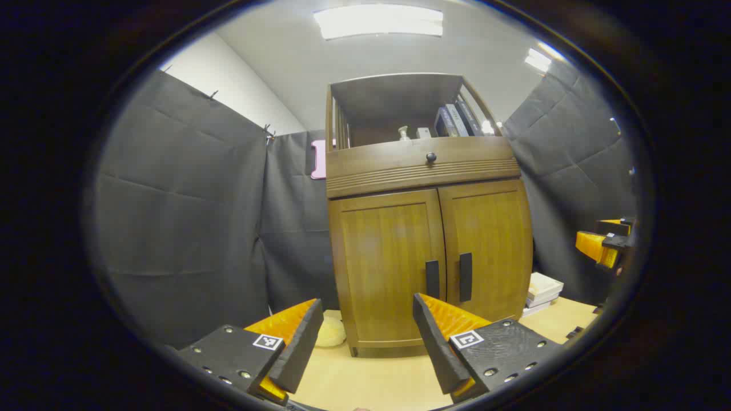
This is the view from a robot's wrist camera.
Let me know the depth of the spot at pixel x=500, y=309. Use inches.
Approximately 11.5 inches.
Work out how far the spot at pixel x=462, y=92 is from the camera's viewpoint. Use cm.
Roughly 58.6 centimeters.
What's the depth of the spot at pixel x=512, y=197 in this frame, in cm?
The depth is 32.6 centimeters.
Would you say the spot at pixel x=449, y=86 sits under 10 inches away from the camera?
No
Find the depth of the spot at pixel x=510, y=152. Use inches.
Somewhere near 13.7 inches.
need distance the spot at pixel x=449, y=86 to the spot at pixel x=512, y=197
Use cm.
Just about 63.3 centimeters.
